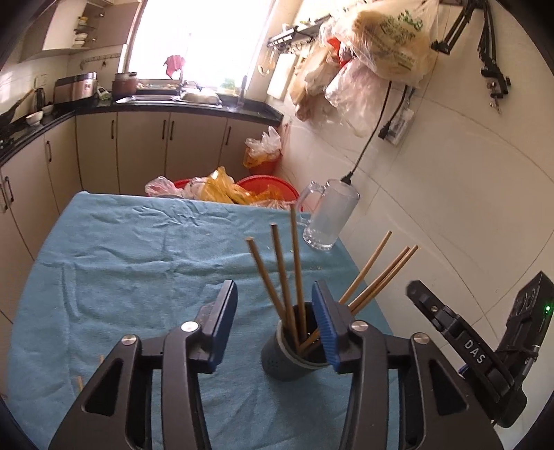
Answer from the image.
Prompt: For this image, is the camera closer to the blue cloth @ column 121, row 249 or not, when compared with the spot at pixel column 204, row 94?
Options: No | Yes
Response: Yes

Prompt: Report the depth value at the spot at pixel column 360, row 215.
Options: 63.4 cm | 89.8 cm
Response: 63.4 cm

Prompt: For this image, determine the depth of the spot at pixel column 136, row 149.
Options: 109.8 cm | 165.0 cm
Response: 109.8 cm

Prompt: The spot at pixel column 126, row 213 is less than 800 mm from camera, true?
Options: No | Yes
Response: Yes

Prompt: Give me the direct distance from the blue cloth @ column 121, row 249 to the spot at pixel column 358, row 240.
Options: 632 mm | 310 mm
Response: 632 mm

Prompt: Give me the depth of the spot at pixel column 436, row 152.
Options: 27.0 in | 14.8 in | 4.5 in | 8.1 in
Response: 14.8 in

